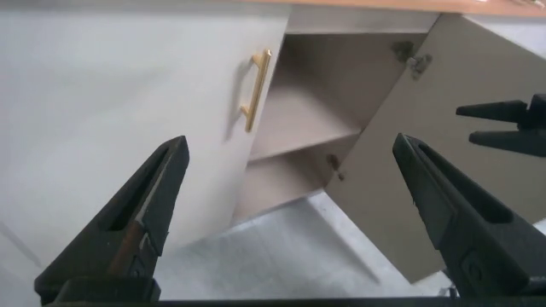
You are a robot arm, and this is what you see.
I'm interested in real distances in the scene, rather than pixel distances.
Measure pixel <223, 295> to pixel <187, 95>, straight line.
around 62.1 cm

the depth at pixel <336, 285>?
around 91.6 cm

If I'm looking through this camera, how far away is pixel <97, 14>?
around 24.9 cm

